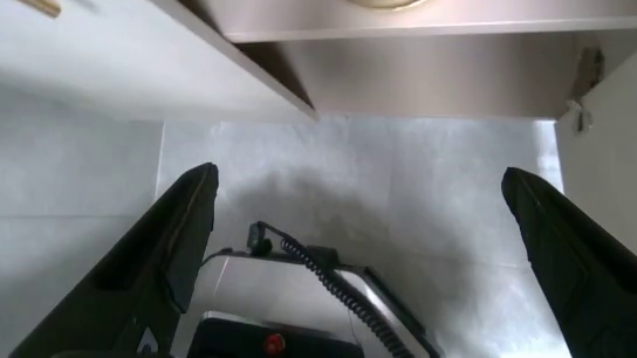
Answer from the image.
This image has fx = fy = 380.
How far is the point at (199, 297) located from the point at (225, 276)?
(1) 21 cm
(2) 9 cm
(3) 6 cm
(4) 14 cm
3
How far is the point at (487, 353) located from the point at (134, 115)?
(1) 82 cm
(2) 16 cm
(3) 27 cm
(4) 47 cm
1
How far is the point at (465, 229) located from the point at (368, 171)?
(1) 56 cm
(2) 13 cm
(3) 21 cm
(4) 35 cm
3
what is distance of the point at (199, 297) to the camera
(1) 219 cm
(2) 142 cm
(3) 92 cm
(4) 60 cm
4
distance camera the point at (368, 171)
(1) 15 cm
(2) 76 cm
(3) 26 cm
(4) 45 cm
2
